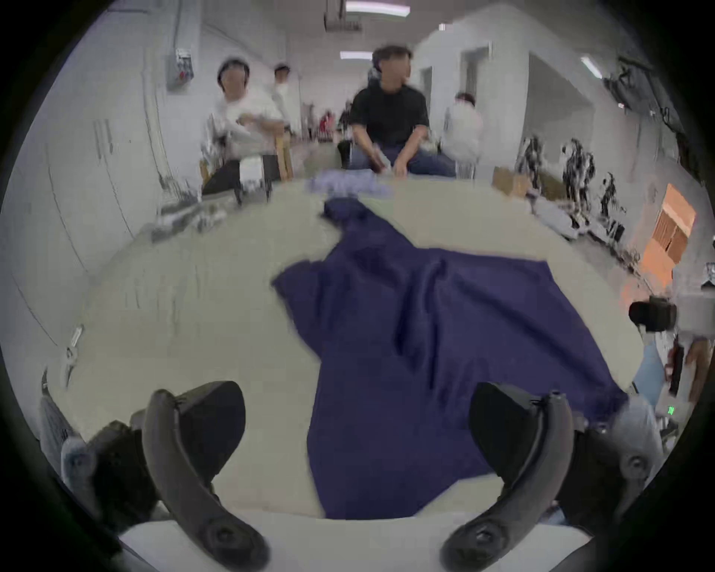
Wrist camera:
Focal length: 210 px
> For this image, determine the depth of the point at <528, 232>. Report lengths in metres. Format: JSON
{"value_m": 0.600}
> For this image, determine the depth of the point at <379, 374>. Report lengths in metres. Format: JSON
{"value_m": 0.261}
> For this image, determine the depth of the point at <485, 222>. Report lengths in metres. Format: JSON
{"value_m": 0.622}
